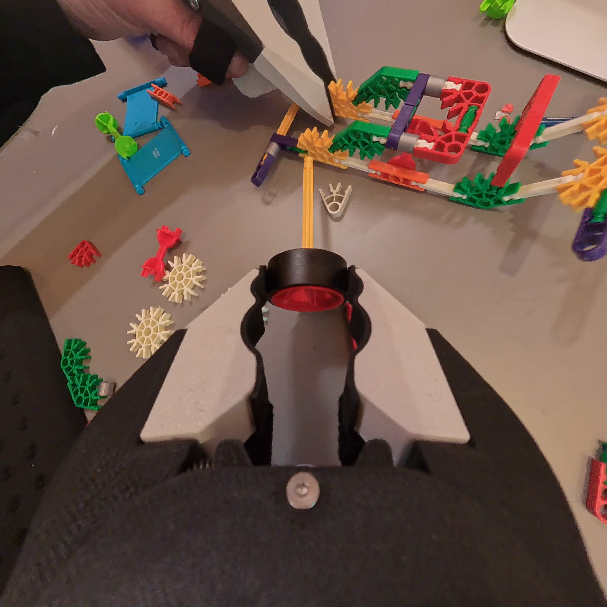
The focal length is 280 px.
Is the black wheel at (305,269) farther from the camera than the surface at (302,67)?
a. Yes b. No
b.
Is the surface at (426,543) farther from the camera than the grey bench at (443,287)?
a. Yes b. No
b.
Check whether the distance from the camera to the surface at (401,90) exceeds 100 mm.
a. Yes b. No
a.
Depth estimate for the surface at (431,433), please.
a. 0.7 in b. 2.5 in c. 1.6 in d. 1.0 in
b.
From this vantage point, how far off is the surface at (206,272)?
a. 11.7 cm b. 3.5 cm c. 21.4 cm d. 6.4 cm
c.
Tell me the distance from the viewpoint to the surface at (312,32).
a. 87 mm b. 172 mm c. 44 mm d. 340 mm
b.
